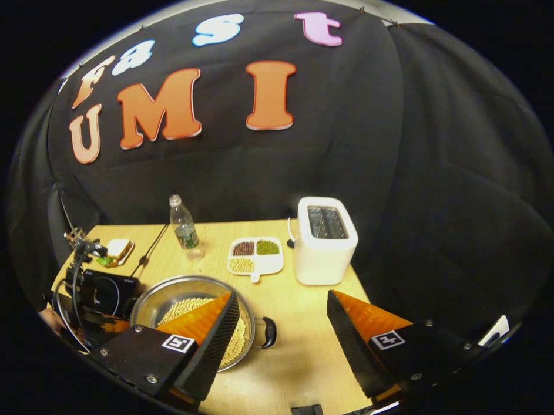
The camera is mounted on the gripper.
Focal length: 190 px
- What's the depth to pixel (x=118, y=200) (inches)? Return JSON.
- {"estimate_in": 22.2}
- Pixel (x=221, y=293) from the pot located at (x=167, y=289), distance (inches)? Return JSON.
- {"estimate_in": 4.7}
- How far do you reckon pixel (x=347, y=232) is from pixel (x=118, y=200) (inches)? Return JSON.
- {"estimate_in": 32.5}
- Can you tell how far the pot located at (x=167, y=289) is from the camera (inches)? Return JSON.
- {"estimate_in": 12.4}
- From the camera's point of view, is pixel (x=357, y=329) or pixel (x=173, y=202) farther away? Return JSON.
- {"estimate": "pixel (x=173, y=202)"}
